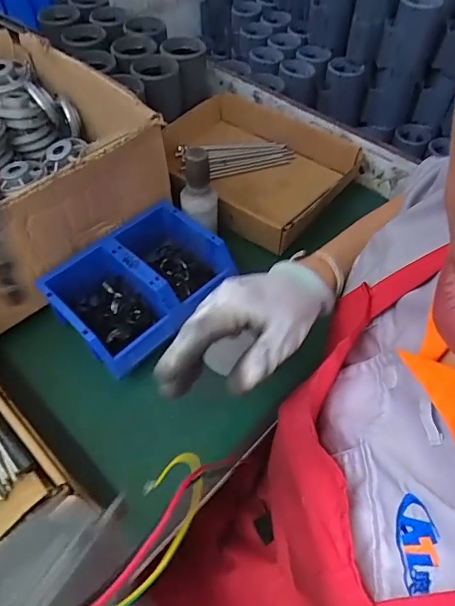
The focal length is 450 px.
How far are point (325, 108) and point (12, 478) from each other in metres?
0.910

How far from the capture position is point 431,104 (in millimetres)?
1026

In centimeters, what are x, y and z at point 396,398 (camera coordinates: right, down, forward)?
(10.3, 5.8, 27.1)

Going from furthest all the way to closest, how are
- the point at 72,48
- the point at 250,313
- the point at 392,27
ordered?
the point at 392,27
the point at 72,48
the point at 250,313

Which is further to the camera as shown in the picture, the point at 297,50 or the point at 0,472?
the point at 297,50

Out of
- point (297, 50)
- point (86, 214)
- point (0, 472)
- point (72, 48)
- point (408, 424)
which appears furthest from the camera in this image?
point (297, 50)

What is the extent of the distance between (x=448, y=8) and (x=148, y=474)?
102.9 cm

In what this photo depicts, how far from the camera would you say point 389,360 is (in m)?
0.278

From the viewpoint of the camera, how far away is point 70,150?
2.162 ft

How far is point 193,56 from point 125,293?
454 mm

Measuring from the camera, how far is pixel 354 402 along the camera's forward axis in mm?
301

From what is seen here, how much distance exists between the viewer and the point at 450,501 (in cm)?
20.1

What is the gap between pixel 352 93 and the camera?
3.222ft

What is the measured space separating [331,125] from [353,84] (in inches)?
11.87

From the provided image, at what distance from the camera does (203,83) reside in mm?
828

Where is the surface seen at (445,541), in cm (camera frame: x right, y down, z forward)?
(9.8, 10.7, 20.0)

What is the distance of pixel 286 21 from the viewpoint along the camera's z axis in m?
1.092

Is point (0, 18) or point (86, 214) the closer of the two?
point (86, 214)

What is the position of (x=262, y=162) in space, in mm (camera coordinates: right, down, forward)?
(62, -248, 785)

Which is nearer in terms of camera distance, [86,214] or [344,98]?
[86,214]

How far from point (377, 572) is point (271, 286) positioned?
19.5cm

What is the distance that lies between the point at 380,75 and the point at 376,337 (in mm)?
871

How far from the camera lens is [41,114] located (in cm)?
65.1
